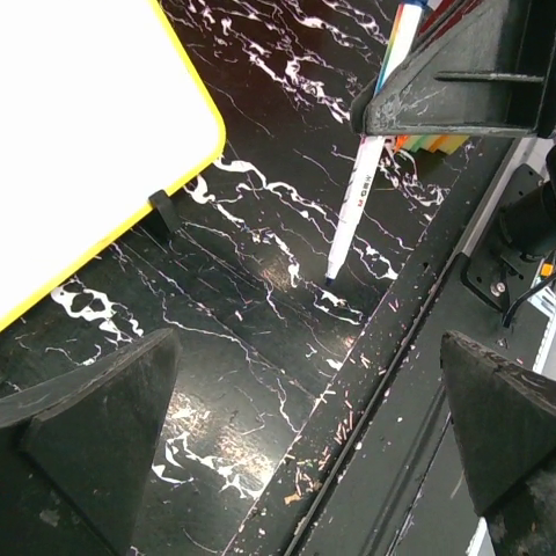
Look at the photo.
Could the gripper sweep through the whole left half of the photo and hit the part of the board @ (77, 109)?
yes
Suppose a robot drags the board @ (77, 109) a little to the right. Relative to the image, is that toward the centre or away from the centre?
toward the centre
Suppose you stand behind the camera facing the same way. Which shoulder, left or right, is the marker @ (407, 22) closer to?
right
